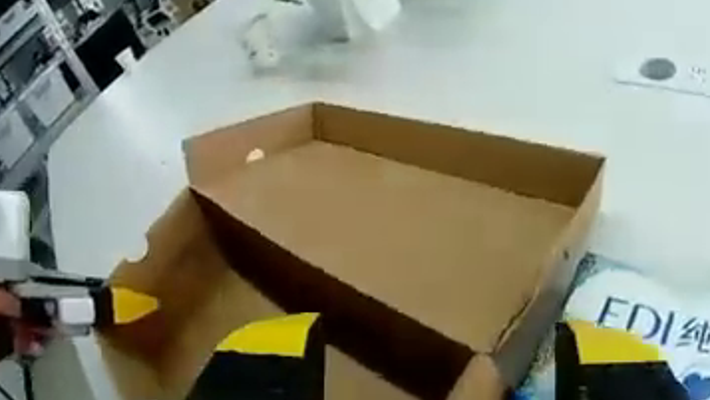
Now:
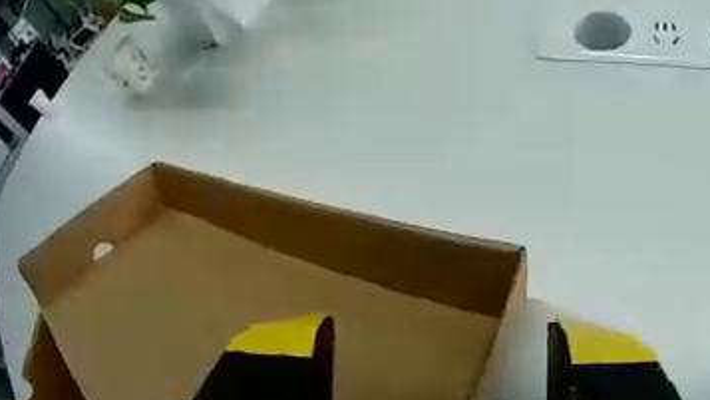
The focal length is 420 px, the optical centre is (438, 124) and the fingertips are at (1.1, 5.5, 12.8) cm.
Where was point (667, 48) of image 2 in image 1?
[698, 84]
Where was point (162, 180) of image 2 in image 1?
[319, 114]
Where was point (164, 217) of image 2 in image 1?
[309, 144]
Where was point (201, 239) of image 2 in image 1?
[337, 161]
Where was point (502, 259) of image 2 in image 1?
[587, 163]
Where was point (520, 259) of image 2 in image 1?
[600, 166]
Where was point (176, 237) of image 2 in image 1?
[314, 159]
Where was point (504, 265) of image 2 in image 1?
[588, 168]
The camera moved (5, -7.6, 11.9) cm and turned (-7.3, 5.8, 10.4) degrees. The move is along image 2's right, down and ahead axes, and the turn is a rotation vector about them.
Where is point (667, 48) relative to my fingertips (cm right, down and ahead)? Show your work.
Match in image 1: (698, 84)
Lens distortion: too large to triangulate
Depth: about 24.4 cm
Right of the camera: about 15.1 cm
Down from the camera: about -5.0 cm
Offset = (right, down, depth) - fingertips = (15.1, -5.0, 24.4) - (1.1, 5.5, 12.8) = (14.0, -10.5, 11.6) cm
Between the fingers? no
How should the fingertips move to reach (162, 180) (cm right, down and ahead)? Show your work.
Match in image 1: (319, 114)
Lens distortion: too large to triangulate
Depth: about 27.3 cm
Right of the camera: about -21.5 cm
Down from the camera: about 4.3 cm
Offset = (right, down, depth) - fingertips = (-21.5, 4.3, 27.3) - (1.1, 5.5, 12.8) = (-22.6, -1.2, 14.5) cm
Between the fingers? no
